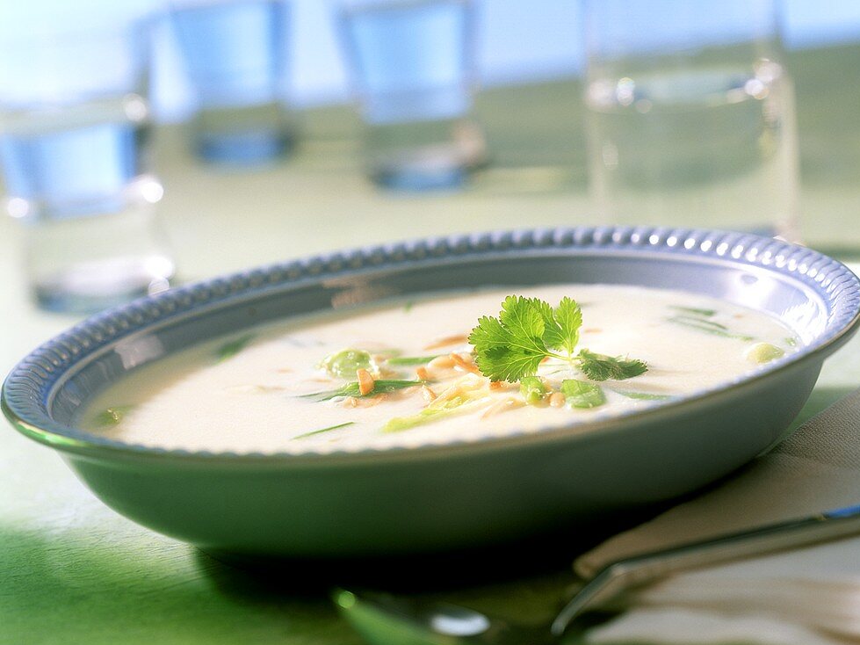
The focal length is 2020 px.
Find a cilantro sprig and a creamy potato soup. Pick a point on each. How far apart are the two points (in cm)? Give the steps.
Cilantro sprig: at (541, 342), depth ≈ 50.5 cm
Creamy potato soup: at (438, 371), depth ≈ 52.7 cm
Offset across the image ≈ 2.7 cm
Depth offset = 52.7 - 50.5 = 2.2 cm
Total distance = sqrt(offset across the image^2 + depth offset^2) = sqrt(2.7^2 + 2.2^2) = 3.5 cm
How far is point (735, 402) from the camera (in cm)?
44.0
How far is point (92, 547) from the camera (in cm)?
51.7
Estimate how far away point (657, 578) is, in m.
0.42
